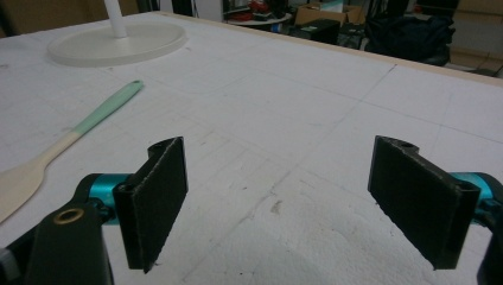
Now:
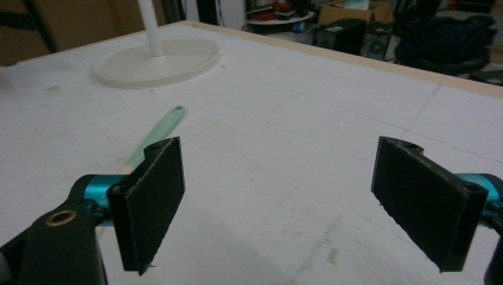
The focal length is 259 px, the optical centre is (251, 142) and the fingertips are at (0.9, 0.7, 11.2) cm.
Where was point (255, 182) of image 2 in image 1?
[207, 145]
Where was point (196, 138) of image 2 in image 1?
[151, 108]
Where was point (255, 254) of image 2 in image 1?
[199, 207]
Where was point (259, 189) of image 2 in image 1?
[210, 151]
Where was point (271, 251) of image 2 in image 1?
[215, 204]
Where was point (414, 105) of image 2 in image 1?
[370, 80]
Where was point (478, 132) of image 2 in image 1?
[426, 102]
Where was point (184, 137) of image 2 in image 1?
[139, 107]
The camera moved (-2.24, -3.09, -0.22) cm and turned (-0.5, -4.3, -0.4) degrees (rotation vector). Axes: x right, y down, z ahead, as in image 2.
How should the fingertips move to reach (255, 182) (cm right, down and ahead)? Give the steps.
Match in image 1: (207, 145)
Lens distortion: small
Without the rotation = (207, 145) rotated by (0.5, 4.3, 0.4) degrees = (227, 142)
Shift in y = 142 - 182 = -40 px
Pixels from centre = 142 - 142 = 0 px
Depth = (focal length · move down - pixels from centre · move ahead) / shift = (259 · (-3.09) - 0 · (-0.22)) / (-40) = (-800.31 - 0) / (-40) = -800.31 / (-40) = 20.0 cm
Right of the camera = (x - centre x) · depth / focal length = (255 - 251) · 20.0 / 259 = 0.3 cm
Down from the camera = (y - centre y) · depth / focal length = (182 - 142) · 20.0 / 259 = 3.1 cm
Offset = (right, down, depth) - fingertips = (0.3, 3.1, 20.0) - (0.9, 0.7, 11.2) = (-0.6, 2.4, 8.8) cm
Between the fingers? no
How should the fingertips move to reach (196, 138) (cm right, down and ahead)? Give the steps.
Match in image 1: (151, 108)
Lens distortion: small
Without the rotation = (151, 108) rotated by (0.5, 4.3, 0.4) degrees = (173, 106)
Shift in y = 106 - 138 = -32 px
Pixels from centre = 106 - 142 = -36 px
Depth = (focal length · move down - pixels from centre · move ahead) / shift = (259 · (-3.09) - (-36) · (-0.22)) / (-32) = (-800.31 - 7.92) / (-32) = -808.23 / (-32) = 25.3 cm
Right of the camera = (x - centre x) · depth / focal length = (196 - 251) · 25.3 / 259 = -5.4 cm
Down from the camera = (y - centre y) · depth / focal length = (138 - 142) · 25.3 / 259 = -0.4 cm
Offset = (right, down, depth) - fingertips = (-5.4, -0.4, 25.3) - (0.9, 0.7, 11.2) = (-6.3, -1.1, 14.1) cm
Between the fingers? no
